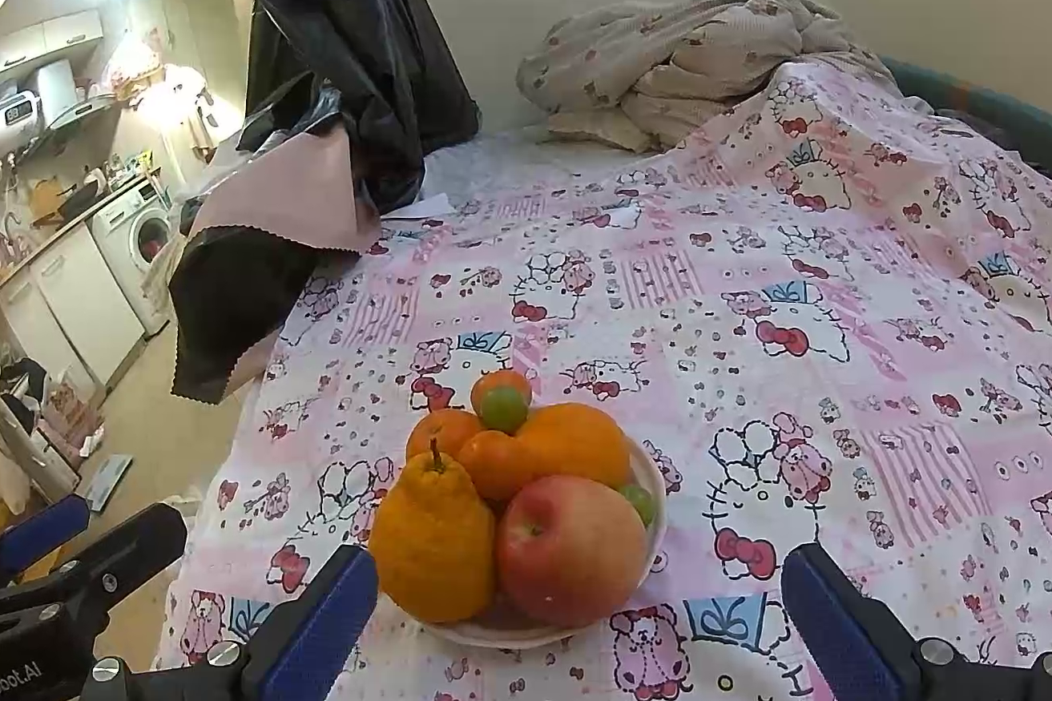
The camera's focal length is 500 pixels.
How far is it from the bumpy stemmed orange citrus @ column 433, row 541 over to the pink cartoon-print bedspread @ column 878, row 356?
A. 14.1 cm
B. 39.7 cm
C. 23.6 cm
B
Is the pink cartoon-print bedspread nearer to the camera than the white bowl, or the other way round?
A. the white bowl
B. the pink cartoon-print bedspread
A
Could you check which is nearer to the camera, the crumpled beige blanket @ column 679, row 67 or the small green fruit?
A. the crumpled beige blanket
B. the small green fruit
B
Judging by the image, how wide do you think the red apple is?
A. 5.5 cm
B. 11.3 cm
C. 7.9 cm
C
